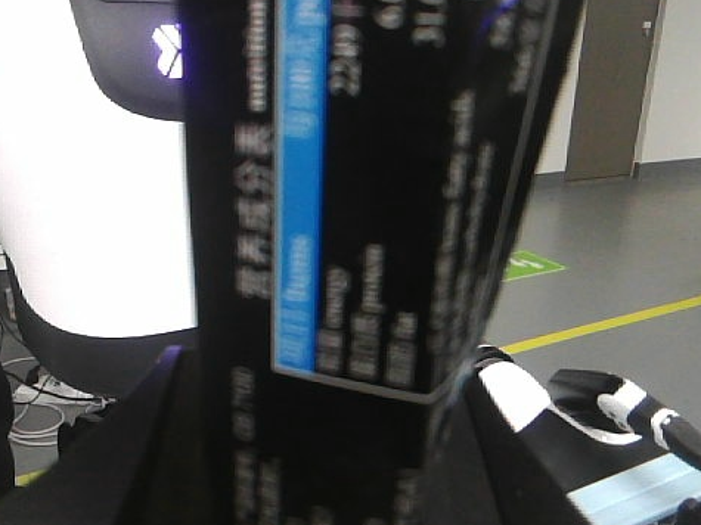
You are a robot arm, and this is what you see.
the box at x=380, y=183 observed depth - 6.3cm
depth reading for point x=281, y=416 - 7.3cm
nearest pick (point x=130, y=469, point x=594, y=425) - point x=130, y=469
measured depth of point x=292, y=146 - 6.3cm
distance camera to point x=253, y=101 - 6.2cm
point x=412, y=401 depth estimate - 6.7cm
